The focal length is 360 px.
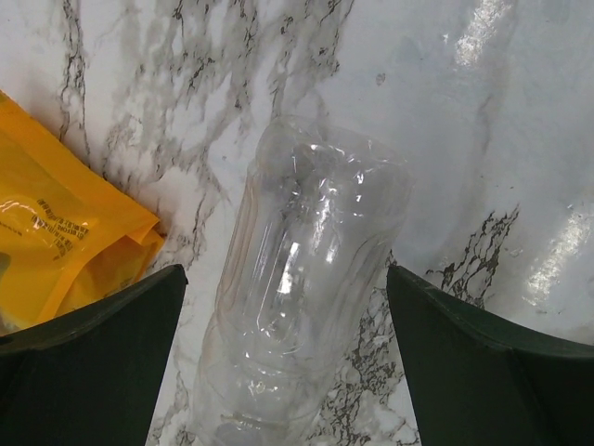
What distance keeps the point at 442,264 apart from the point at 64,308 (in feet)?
0.63

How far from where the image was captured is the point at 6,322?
20.1 cm

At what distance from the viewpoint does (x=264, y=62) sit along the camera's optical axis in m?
0.17

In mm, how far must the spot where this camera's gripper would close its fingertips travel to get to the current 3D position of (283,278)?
45

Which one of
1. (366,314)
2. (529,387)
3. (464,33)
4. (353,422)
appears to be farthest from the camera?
(353,422)

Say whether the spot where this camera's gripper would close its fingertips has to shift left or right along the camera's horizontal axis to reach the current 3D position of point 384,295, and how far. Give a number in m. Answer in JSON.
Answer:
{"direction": "right", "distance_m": 0.050}

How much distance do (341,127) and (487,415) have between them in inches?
5.15

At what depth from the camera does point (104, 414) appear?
0.294 ft

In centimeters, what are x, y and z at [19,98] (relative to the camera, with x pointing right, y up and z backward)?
(-18.3, 8.4, -23.5)

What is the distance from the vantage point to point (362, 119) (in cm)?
16.6

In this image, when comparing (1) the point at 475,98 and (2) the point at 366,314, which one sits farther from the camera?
(2) the point at 366,314

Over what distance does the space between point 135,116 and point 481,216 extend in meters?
0.19

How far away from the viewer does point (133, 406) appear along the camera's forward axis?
105 mm

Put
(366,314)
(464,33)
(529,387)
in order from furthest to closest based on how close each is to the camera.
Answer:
(366,314) > (464,33) > (529,387)

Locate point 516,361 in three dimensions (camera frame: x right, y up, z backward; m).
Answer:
(0.037, -0.023, -0.061)

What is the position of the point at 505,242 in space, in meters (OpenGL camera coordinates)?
(0.091, -0.007, -0.159)

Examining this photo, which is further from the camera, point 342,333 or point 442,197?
point 342,333

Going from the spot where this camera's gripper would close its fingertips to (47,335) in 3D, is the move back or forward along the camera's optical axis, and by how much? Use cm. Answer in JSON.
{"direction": "back", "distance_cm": 7.1}

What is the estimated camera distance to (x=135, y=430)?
0.11 metres

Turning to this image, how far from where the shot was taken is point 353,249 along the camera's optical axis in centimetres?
17.9

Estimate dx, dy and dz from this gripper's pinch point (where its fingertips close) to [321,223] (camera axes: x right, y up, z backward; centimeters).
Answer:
(1.7, 2.1, -3.0)

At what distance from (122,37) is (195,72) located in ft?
0.16

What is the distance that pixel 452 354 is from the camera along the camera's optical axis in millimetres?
87

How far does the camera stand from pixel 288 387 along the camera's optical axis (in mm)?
217

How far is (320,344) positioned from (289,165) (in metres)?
0.10

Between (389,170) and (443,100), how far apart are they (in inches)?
1.44
